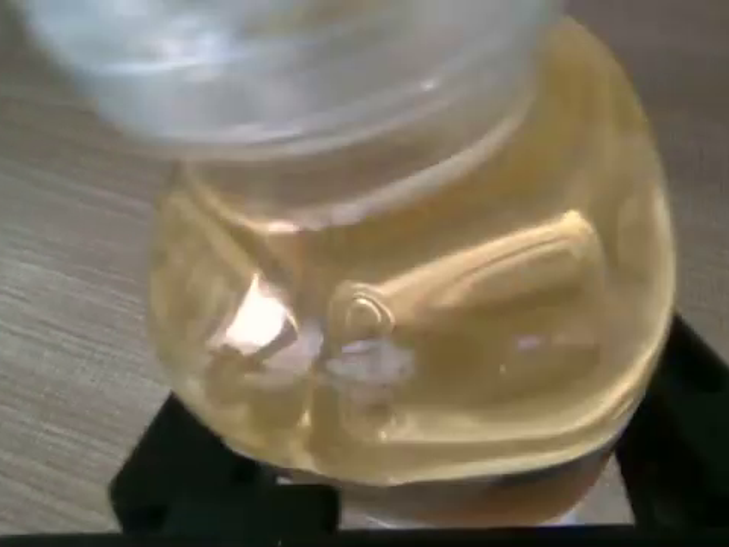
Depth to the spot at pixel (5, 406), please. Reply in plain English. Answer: Looks like 20.8 centimeters.
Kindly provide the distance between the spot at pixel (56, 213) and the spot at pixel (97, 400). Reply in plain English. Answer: The distance is about 10.8 centimeters.
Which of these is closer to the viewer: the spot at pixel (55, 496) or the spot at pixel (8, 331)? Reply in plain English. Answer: The spot at pixel (55, 496) is in front.
